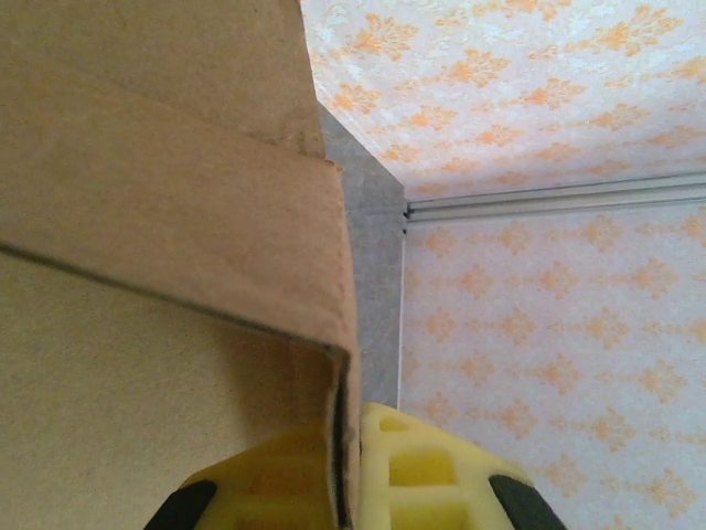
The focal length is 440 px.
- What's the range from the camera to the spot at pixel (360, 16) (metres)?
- 0.335 metres
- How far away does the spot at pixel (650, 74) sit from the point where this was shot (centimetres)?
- 39.1 centimetres
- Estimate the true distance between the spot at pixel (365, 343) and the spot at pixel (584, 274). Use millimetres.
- 358 millimetres
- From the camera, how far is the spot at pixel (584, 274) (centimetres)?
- 64.5 centimetres
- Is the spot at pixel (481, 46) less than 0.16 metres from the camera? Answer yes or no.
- no
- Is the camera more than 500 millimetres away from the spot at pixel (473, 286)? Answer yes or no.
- yes
